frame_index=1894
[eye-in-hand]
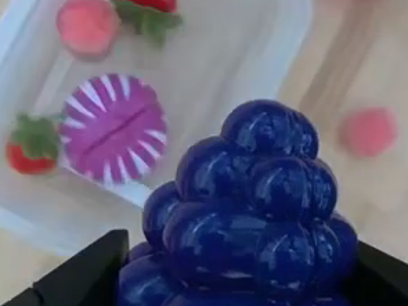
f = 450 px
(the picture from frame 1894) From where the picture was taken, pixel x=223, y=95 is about 10.5 in away.
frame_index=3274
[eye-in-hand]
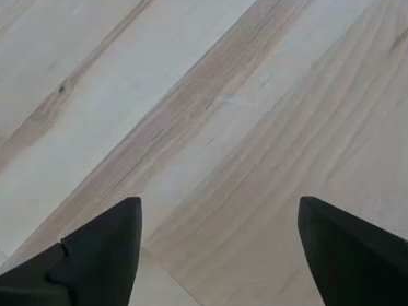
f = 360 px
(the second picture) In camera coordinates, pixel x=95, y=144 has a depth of 7.6 in.
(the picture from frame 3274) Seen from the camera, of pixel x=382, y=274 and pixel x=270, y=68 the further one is pixel x=270, y=68.
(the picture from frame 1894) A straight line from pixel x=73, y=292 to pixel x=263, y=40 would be 8.9 in long.
